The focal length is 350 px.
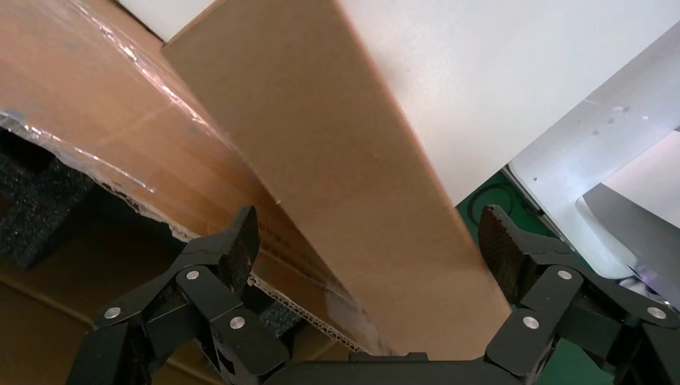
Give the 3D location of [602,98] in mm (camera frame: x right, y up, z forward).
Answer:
(581, 219, 767)

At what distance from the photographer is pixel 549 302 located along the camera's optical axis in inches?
3.65

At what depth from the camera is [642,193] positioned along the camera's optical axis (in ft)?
2.545

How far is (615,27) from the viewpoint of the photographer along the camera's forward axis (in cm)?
35.5

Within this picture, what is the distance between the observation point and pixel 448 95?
372mm

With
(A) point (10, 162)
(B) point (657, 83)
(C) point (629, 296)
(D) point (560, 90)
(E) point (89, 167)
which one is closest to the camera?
(C) point (629, 296)

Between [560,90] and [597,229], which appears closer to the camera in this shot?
[560,90]

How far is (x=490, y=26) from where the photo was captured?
1.119 feet

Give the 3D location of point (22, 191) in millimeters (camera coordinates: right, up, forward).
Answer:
(-287, 5, 312)

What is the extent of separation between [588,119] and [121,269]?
953 mm

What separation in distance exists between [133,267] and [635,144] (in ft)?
3.516

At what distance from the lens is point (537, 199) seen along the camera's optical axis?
0.886 meters

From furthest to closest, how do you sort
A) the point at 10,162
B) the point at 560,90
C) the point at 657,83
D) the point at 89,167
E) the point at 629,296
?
the point at 657,83, the point at 560,90, the point at 10,162, the point at 89,167, the point at 629,296

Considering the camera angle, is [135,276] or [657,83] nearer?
[135,276]

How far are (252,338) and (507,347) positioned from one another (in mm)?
59

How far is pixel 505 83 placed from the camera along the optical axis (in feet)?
1.222

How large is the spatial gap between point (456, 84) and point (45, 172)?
1.329 ft

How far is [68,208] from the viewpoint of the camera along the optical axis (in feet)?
1.071

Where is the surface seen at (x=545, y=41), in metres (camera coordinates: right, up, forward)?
(0.209, 0.159, 0.353)

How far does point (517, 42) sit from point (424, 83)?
0.100 meters

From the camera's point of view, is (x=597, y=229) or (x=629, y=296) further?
(x=597, y=229)

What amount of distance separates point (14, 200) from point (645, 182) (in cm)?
109.6

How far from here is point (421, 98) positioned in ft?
1.216
